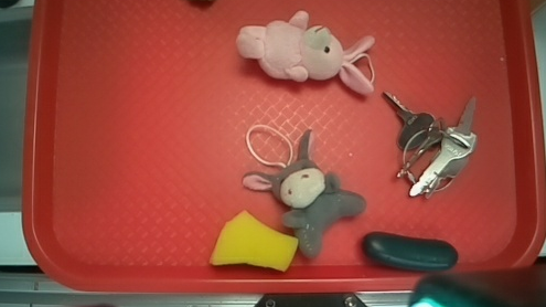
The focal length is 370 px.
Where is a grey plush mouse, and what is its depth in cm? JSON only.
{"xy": [307, 194], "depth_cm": 24.3}
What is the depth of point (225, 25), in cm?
28.7
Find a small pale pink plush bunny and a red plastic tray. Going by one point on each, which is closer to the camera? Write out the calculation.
Small pale pink plush bunny: pixel (299, 51), depth: about 25.5 cm
Red plastic tray: pixel (143, 151), depth: about 28.1 cm
Compare the depths: 25.5 < 28.1
Closer: small pale pink plush bunny
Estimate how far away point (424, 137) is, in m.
0.276
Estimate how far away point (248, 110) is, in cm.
28.4
